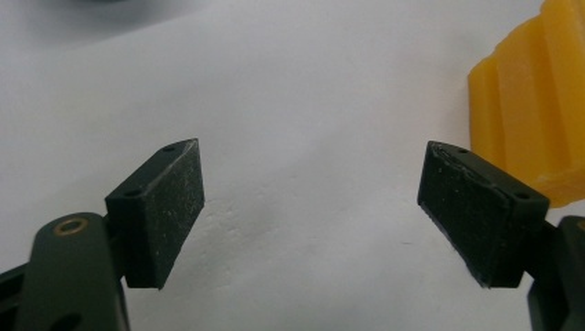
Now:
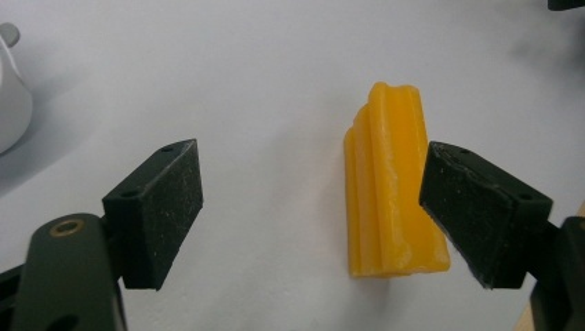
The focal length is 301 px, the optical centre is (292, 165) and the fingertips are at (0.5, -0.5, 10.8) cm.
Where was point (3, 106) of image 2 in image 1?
out of view
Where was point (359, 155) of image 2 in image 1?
[511, 74]
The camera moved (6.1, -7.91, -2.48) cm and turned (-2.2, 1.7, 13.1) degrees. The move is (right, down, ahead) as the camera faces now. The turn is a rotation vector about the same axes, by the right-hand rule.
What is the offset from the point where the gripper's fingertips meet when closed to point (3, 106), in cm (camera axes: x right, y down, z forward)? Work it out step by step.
In image 1: out of view, so can't triangulate
Estimated depth ≈ 17.5 cm
Right of the camera ≈ -17.0 cm
Down from the camera ≈ -3.5 cm
From the fingertips = (right, down, depth) - fingertips = (-17.0, -3.5, 17.5) - (0.5, -0.5, 10.8) = (-17.5, -3.0, 6.7) cm
Between the fingers? no
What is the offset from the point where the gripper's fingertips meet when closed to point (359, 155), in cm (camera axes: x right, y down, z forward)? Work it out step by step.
In image 1: (511, 74)
Lens distortion: small
Corrected for the turn = (511, 74) rotated by (2.2, -1.7, -13.1) degrees = (474, 17)
Parallax in y = 17 - 155 = -138 px
Pixels from centre = 17 - 165 = -148 px
Depth = (focal length * move down - pixels from centre * move ahead) / parallax = (301 * (-7.91) - (-148) * (-2.48)) / (-138) = (-2380.91 - 367.04) / (-138) = -2747.95 / (-138) = 19.9 cm
Right of the camera = (x - centre x) * depth / focal length = (359 - 292) * 19.9 / 301 = 4.4 cm
Down from the camera = (y - centre y) * depth / focal length = (155 - 165) * 19.9 / 301 = -0.7 cm
From the fingertips = (right, down, depth) - fingertips = (4.4, -0.7, 19.9) - (0.5, -0.5, 10.8) = (3.9, -0.2, 9.1) cm
Between the fingers? no
